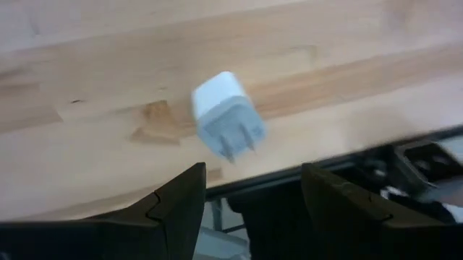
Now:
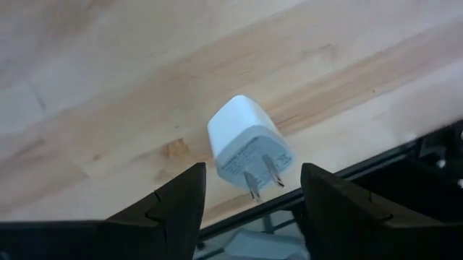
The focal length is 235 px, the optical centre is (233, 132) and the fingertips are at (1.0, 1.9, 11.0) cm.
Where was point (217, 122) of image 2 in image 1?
[203, 90]
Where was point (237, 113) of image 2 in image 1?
[223, 84]
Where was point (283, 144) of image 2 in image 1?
[259, 118]
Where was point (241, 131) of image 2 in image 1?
[225, 98]
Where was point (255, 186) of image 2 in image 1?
[229, 151]
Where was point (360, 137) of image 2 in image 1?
[320, 137]
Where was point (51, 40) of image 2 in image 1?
out of view
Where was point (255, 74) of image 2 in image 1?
[244, 55]
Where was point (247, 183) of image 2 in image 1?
[222, 146]
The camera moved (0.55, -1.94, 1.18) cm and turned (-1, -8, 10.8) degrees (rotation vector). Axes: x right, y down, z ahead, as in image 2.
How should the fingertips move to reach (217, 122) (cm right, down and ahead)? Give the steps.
Same point in image 1: (203, 90)
Lens distortion: small
Corrected for the turn = (203, 90) rotated by (1, 8, -10.8) degrees = (228, 89)
Parallax in y = 89 - 122 = -33 px
Pixels from centre = 89 - 132 = -43 px
Depth = (focal length * move down - pixels from centre * move ahead) / parallax = (235 * (-1.94) - (-43) * 1.18) / (-33) = (-455.9 - (-50.74)) / (-33) = -405.16 / (-33) = 12.3 cm
Right of the camera = (x - centre x) * depth / focal length = (217 - 233) * 12.3 / 235 = -0.8 cm
Down from the camera = (y - centre y) * depth / focal length = (122 - 132) * 12.3 / 235 = -0.5 cm
From the fingertips = (right, down, depth) - fingertips = (-0.8, -0.5, 12.3) - (1.0, 1.9, 11.0) = (-1.8, -2.4, 1.3) cm
Would the fingertips close on that exact spot? no
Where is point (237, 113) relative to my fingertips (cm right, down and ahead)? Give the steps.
Same point in image 1: (223, 84)
Lens distortion: small
Corrected for the turn = (223, 84) rotated by (1, 8, -10.8) degrees = (246, 79)
Parallax in y = 79 - 113 = -34 px
Pixels from centre = 79 - 132 = -53 px
Depth = (focal length * move down - pixels from centre * move ahead) / parallax = (235 * (-1.94) - (-53) * 1.18) / (-34) = (-455.9 - (-62.54)) / (-34) = -393.36 / (-34) = 11.6 cm
Right of the camera = (x - centre x) * depth / focal length = (237 - 233) * 11.6 / 235 = 0.2 cm
Down from the camera = (y - centre y) * depth / focal length = (113 - 132) * 11.6 / 235 = -0.9 cm
From the fingertips = (right, down, depth) - fingertips = (0.2, -0.9, 11.6) - (1.0, 1.9, 11.0) = (-0.8, -2.8, 0.6) cm
Would the fingertips close on that exact spot? no
